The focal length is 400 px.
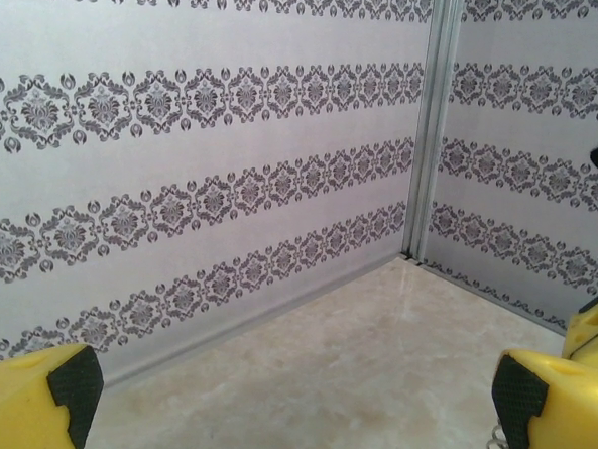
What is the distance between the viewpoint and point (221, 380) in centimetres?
51.4

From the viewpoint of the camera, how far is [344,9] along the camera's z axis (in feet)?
1.88

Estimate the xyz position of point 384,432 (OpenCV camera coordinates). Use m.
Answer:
(0.097, 0.235, 0.449)

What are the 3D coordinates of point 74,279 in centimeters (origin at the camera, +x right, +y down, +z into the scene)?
(-26.1, 6.4, 45.4)

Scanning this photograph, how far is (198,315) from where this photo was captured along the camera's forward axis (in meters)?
0.58

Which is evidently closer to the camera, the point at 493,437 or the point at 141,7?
the point at 141,7

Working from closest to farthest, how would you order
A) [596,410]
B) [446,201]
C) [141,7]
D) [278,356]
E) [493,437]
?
[596,410], [141,7], [493,437], [278,356], [446,201]

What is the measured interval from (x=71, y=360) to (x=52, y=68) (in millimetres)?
394

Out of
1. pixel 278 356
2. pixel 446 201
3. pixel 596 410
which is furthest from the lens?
pixel 446 201

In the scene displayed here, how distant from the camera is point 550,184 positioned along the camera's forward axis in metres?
0.64

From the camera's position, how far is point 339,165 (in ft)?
2.21

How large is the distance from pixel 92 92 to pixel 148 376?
0.36 metres

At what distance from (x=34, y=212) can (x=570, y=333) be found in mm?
461

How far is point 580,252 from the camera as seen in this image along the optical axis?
2.081 ft

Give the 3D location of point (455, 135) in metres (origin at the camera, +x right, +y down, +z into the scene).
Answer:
(0.294, -0.167, 0.748)

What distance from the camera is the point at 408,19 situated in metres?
0.66

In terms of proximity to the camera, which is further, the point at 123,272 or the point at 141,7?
the point at 123,272

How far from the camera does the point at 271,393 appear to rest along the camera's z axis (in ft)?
1.63

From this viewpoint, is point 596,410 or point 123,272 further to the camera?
point 123,272

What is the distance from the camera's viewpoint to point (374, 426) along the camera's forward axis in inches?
17.94

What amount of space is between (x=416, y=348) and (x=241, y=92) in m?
0.43

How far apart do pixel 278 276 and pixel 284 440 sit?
275 millimetres

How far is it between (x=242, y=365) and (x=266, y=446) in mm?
127
